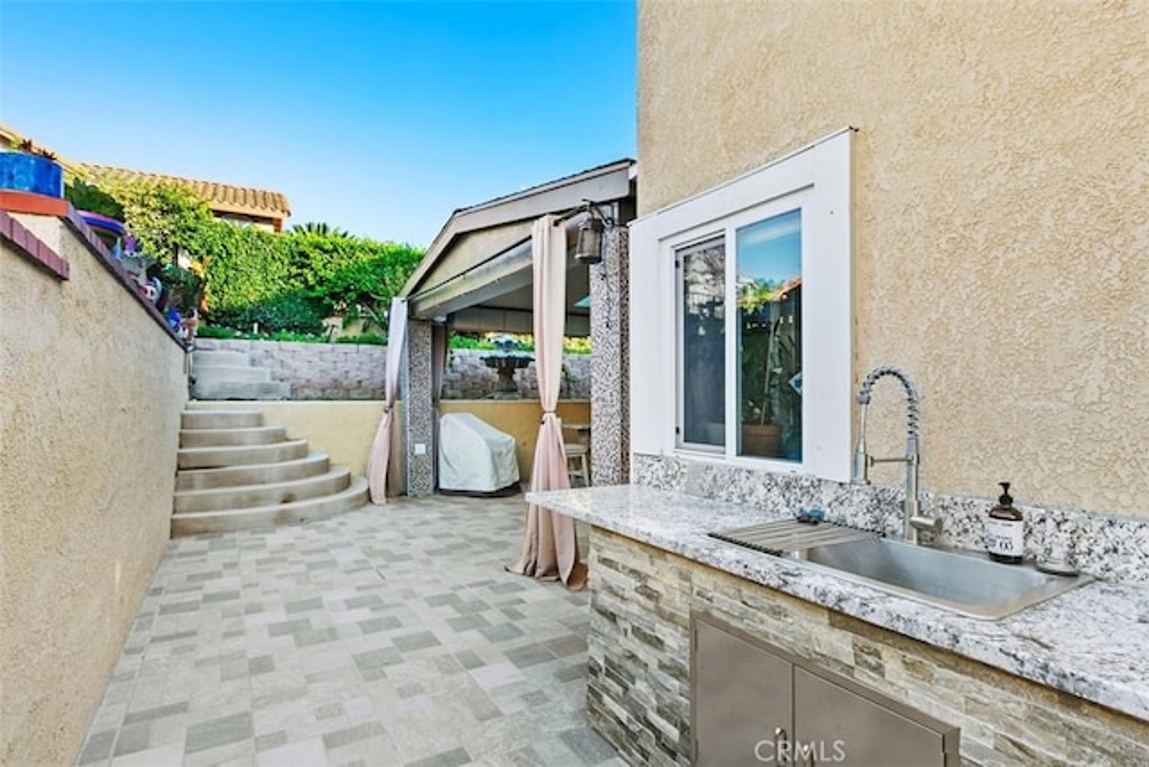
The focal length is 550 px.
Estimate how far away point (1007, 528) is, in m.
1.682
